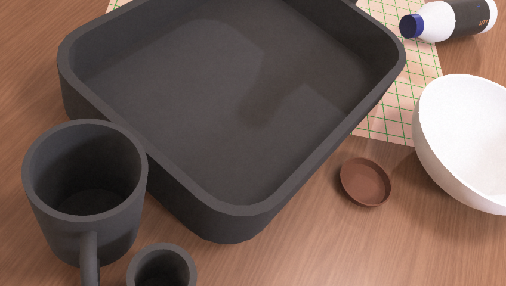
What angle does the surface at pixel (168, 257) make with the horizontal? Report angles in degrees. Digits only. 89
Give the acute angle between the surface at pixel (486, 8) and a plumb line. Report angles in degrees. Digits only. 63
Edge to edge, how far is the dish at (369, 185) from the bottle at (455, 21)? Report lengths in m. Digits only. 0.21
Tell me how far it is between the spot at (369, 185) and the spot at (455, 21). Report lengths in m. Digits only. 0.28
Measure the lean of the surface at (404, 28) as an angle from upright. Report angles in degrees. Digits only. 0
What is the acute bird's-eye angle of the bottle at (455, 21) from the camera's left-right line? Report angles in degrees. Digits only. 25
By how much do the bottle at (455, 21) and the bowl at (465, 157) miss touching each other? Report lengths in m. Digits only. 0.10
